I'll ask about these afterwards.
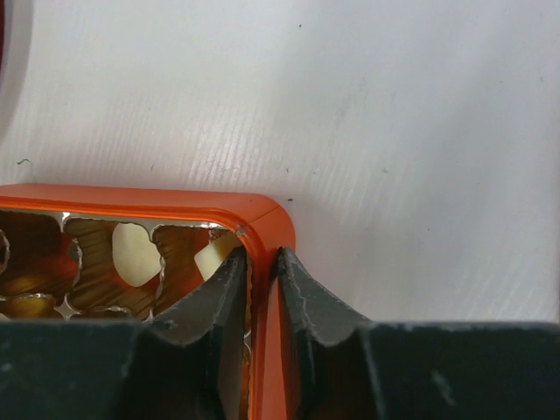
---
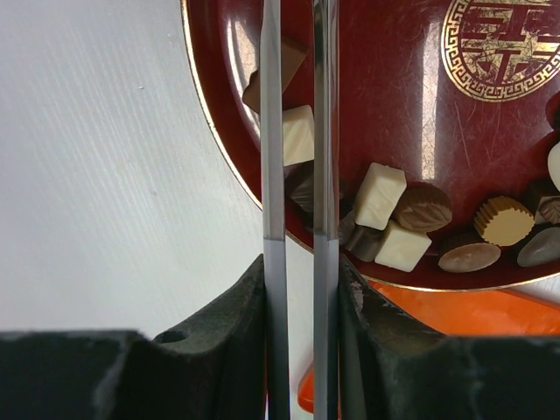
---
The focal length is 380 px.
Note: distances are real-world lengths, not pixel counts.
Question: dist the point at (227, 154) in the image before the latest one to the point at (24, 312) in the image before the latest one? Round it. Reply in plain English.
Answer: Straight-line distance, the point at (227, 154) in the image before the latest one to the point at (24, 312) in the image before the latest one: 5 in.

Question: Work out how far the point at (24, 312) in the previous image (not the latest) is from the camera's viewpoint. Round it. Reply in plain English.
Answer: The range from the camera to the point at (24, 312) in the previous image (not the latest) is 7 in.

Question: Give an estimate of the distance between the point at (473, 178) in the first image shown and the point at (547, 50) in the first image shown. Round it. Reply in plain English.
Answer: The point at (473, 178) in the first image shown and the point at (547, 50) in the first image shown sit about 2 in from each other.

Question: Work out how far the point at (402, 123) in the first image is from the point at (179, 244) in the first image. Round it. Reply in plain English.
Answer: The distance of the point at (402, 123) in the first image from the point at (179, 244) in the first image is about 4 in.

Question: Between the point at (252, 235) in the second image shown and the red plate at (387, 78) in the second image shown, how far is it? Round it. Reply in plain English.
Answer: Going straight from the red plate at (387, 78) in the second image shown to the point at (252, 235) in the second image shown covers 5 in.

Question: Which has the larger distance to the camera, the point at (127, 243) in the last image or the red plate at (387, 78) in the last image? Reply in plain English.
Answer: Of the point at (127, 243) in the last image and the red plate at (387, 78) in the last image, the camera is farther from the point at (127, 243) in the last image.

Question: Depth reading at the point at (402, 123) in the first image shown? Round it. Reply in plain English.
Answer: The camera is separated from the point at (402, 123) in the first image shown by 7 in.

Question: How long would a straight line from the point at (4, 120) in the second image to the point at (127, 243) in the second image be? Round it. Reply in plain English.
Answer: Measured point to point, the point at (4, 120) in the second image and the point at (127, 243) in the second image are 4 in apart.

